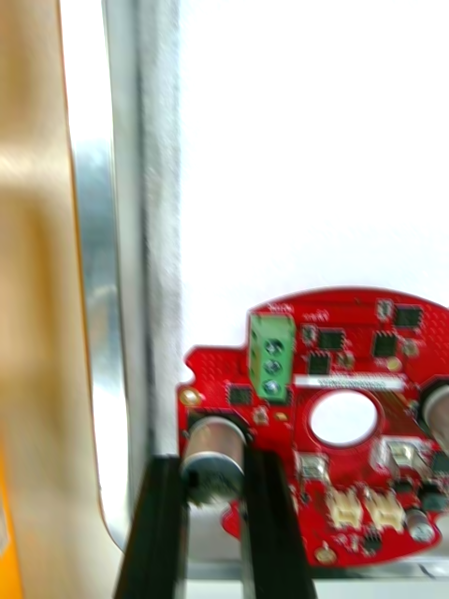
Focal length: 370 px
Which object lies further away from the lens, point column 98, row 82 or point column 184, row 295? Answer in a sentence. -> Of the pair point column 98, row 82 and point column 184, row 295, the one farther out is point column 184, row 295.
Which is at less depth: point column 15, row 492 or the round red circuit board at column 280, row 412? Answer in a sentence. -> Between point column 15, row 492 and the round red circuit board at column 280, row 412, the one that comes first in depth is the round red circuit board at column 280, row 412.
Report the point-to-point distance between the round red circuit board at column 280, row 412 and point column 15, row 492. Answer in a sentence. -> The segment joining the round red circuit board at column 280, row 412 and point column 15, row 492 has a length of 13.8 centimeters.
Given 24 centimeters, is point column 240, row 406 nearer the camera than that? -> yep
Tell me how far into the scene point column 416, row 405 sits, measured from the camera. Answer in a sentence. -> The camera is separated from point column 416, row 405 by 12.0 centimeters.
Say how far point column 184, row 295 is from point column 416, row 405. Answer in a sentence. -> Between point column 184, row 295 and point column 416, row 405, the distance is 8.8 centimeters.
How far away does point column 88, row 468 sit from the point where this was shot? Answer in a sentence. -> Measured from the camera, point column 88, row 468 is 16.8 centimeters away.
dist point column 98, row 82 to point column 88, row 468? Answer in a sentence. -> In the real scene, point column 98, row 82 and point column 88, row 468 are separated by 15.7 centimeters, point to point.
